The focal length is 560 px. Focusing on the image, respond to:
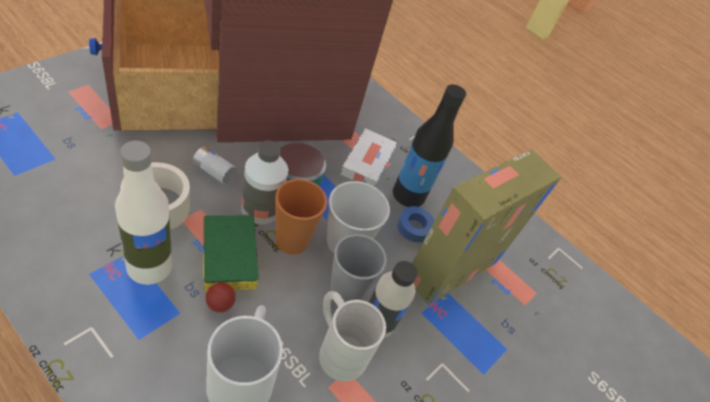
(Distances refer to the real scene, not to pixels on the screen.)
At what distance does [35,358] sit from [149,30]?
0.610 meters

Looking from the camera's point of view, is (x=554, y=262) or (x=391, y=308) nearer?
(x=391, y=308)

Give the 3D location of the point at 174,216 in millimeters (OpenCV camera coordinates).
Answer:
(-258, 23, 798)

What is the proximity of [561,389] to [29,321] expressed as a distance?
715 mm

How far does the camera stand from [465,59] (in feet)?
8.897

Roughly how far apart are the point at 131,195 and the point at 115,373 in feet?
0.730

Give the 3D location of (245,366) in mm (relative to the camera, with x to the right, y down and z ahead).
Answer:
(-140, 211, 708)

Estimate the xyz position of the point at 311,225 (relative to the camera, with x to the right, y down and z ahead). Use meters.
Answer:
(-0.060, 0.033, 0.771)

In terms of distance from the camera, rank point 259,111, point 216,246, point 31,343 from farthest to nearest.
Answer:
point 259,111 > point 216,246 > point 31,343

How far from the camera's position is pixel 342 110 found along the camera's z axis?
3.118 ft

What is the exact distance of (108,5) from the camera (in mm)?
855

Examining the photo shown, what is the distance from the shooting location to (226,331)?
64.3 centimetres

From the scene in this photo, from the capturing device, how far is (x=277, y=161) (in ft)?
2.571

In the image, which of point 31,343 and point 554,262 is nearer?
point 31,343

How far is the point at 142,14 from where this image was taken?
98.7 centimetres

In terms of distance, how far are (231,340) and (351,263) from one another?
0.216 m

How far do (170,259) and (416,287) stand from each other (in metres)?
0.356

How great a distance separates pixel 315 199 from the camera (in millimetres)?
806

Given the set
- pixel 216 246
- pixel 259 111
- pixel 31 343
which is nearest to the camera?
pixel 31 343

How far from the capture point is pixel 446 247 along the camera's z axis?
0.743 meters

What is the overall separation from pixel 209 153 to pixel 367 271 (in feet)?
1.030

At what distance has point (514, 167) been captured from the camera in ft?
2.415
